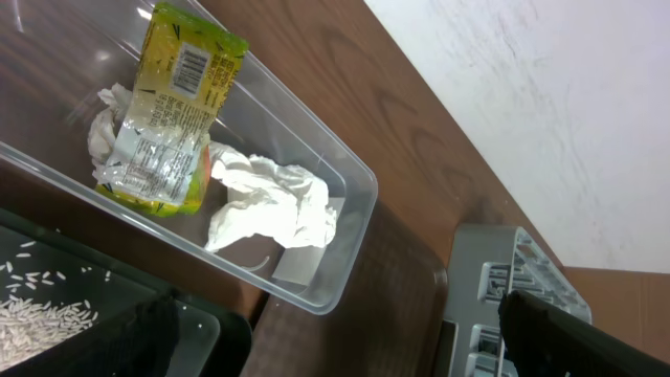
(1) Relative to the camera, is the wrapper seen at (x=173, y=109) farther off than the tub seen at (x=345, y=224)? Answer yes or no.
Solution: No.
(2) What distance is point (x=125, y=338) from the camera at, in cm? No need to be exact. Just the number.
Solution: 8
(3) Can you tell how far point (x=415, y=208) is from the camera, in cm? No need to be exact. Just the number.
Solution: 52
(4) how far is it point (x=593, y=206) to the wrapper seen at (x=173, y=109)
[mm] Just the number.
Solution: 821
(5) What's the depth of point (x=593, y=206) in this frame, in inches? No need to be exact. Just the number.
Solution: 28
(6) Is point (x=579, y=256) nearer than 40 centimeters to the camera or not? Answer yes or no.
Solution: No.
